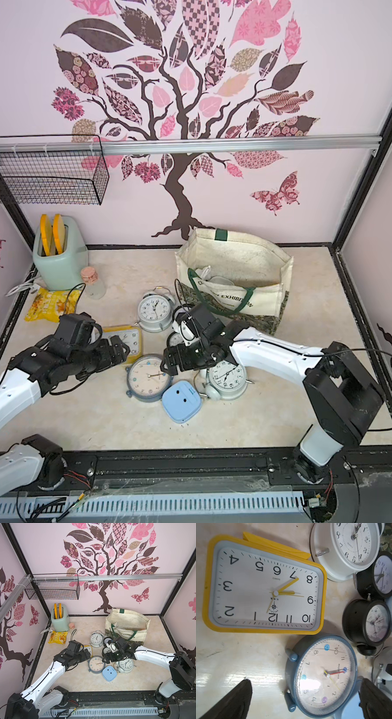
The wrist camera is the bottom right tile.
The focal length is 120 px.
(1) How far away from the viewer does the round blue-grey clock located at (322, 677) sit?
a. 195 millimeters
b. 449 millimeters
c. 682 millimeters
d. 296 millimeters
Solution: a. 195 millimeters
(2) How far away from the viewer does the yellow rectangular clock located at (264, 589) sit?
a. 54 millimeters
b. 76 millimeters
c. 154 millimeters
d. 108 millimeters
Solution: c. 154 millimeters
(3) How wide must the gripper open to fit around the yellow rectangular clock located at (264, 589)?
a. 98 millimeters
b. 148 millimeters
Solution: b. 148 millimeters
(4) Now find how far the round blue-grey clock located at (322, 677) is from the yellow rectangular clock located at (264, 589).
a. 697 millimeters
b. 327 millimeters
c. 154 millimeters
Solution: c. 154 millimeters
